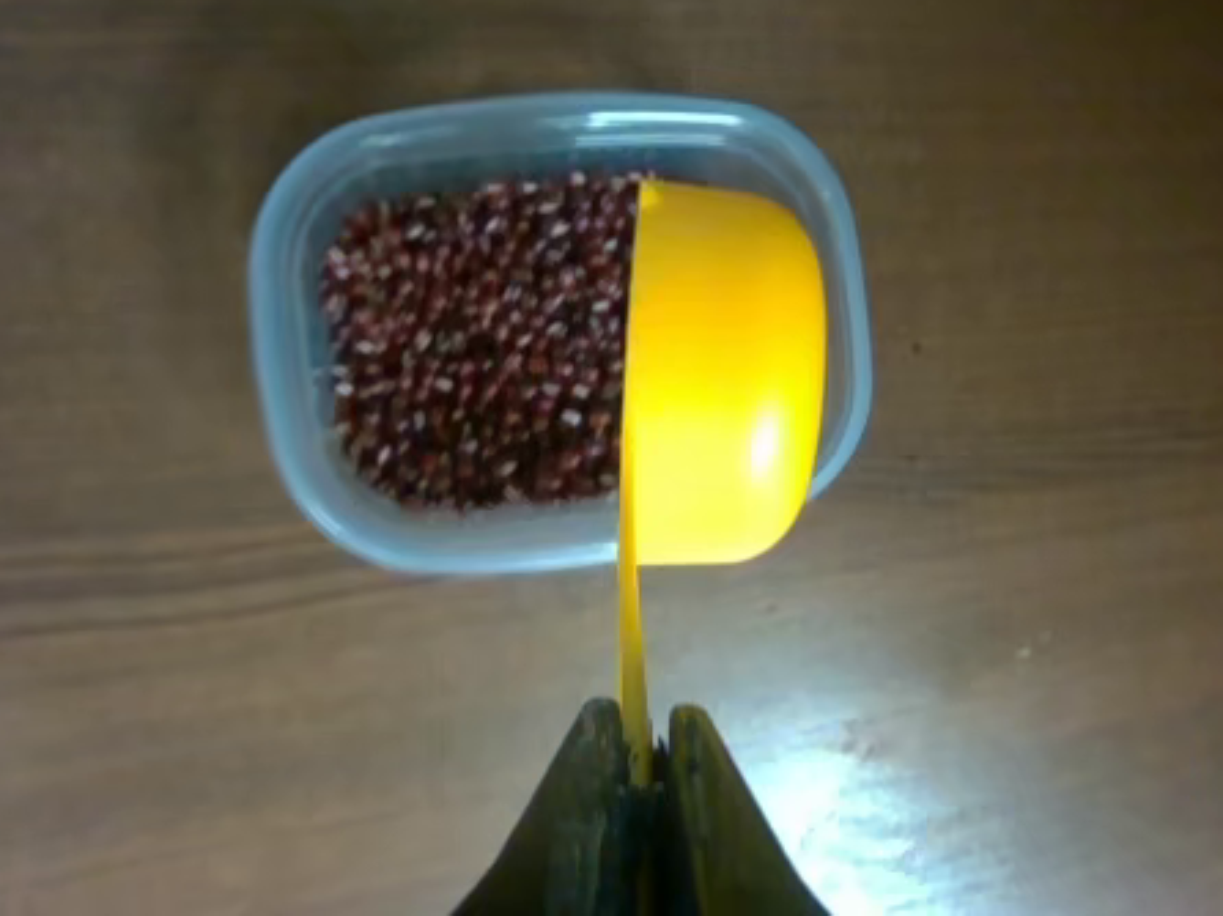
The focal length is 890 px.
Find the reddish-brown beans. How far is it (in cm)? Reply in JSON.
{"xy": [473, 341], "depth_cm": 25.7}
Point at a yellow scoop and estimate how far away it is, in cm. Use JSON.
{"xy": [722, 366], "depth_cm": 12.4}
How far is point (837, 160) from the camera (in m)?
0.332
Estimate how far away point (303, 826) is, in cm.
28.3
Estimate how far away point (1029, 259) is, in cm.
35.4
